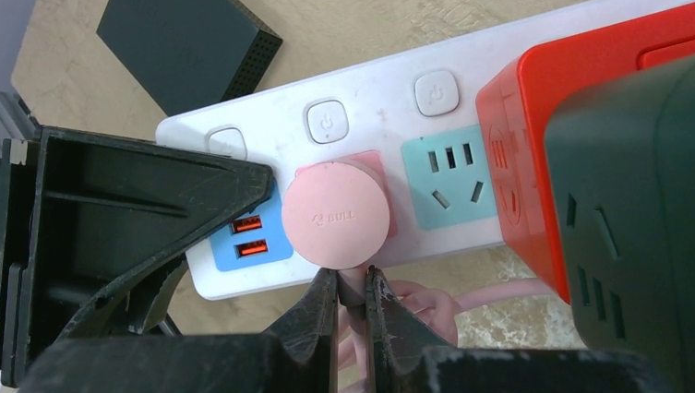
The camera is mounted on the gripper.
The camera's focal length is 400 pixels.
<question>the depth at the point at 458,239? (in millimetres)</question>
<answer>150 mm</answer>
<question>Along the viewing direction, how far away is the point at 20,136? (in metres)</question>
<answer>0.479 m</answer>
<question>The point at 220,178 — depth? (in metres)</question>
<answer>0.154 m</answer>
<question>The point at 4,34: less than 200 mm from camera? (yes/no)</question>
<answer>No</answer>
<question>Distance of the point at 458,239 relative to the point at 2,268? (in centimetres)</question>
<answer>17.2 cm</answer>
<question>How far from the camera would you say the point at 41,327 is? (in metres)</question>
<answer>0.153 m</answer>
